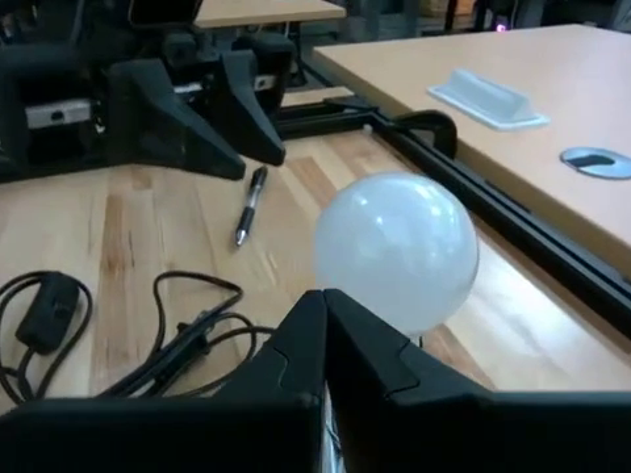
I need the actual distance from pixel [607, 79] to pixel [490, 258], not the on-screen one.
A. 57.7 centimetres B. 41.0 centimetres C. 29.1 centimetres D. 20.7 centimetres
A. 57.7 centimetres
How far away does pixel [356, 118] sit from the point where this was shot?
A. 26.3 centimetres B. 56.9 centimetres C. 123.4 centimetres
B. 56.9 centimetres
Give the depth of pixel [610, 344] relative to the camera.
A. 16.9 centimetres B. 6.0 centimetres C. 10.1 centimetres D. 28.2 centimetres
D. 28.2 centimetres
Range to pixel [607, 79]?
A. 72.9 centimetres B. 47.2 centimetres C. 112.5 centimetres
A. 72.9 centimetres
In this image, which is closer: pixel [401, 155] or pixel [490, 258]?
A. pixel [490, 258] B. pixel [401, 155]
A. pixel [490, 258]
